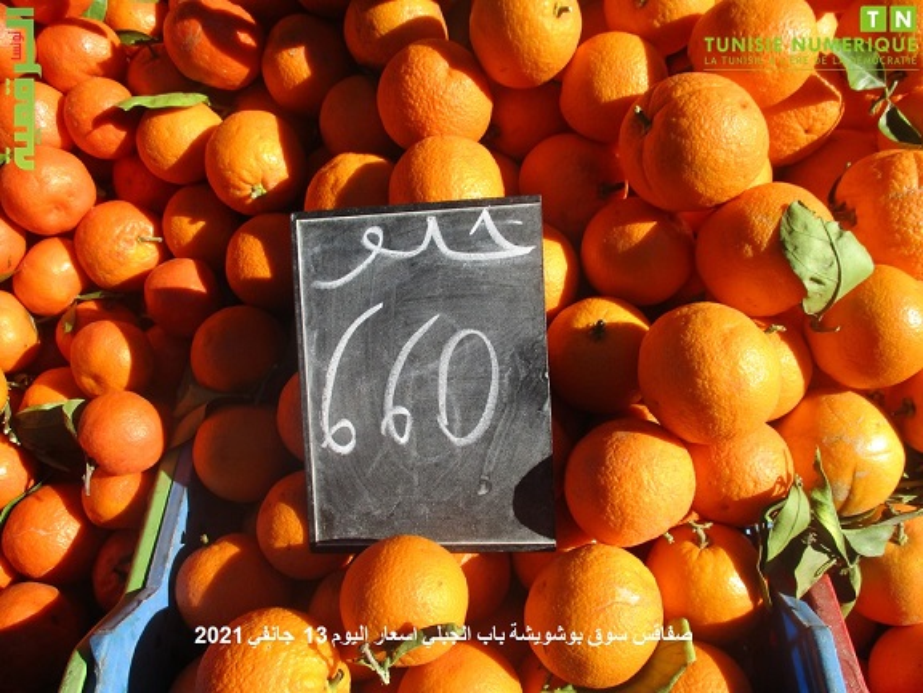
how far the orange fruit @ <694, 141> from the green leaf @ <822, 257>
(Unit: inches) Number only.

3.5

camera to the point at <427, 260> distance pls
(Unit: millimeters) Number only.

534

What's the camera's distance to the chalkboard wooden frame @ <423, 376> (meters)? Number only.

0.531

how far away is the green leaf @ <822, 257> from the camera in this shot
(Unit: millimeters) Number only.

501

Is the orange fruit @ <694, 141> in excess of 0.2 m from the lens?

Yes.

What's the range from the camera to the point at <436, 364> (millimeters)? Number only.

531

